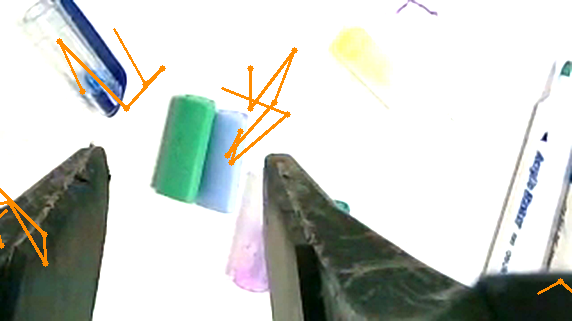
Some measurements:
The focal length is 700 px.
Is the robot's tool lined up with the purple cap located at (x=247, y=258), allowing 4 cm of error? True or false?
false

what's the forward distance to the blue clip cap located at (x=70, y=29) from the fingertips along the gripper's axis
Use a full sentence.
The along-axis distance from the fingertips to the blue clip cap located at (x=70, y=29) works out to 4.8 cm.

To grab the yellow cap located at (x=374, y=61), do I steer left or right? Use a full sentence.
In the photo, the yellow cap located at (x=374, y=61) is found to the right of the gripper.

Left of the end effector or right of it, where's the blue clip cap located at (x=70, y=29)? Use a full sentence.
To line up with the blue clip cap located at (x=70, y=29), the gripper must shift left.

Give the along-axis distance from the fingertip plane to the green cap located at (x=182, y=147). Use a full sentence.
To be level with the green cap located at (x=182, y=147), the gripper must still advance 3.5 cm.

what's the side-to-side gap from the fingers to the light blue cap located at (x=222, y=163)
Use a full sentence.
Compared with the fingertips, the light blue cap located at (x=222, y=163) sits off to the side by 0.9 cm to the right.

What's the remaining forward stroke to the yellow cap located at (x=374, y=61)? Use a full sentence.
Looking down the gripper's axis, the fingertips are behind the yellow cap located at (x=374, y=61) by 7.4 cm.

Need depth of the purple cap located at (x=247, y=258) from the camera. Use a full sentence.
In this image, the depth of the purple cap located at (x=247, y=258) is roughly 22.8 cm.

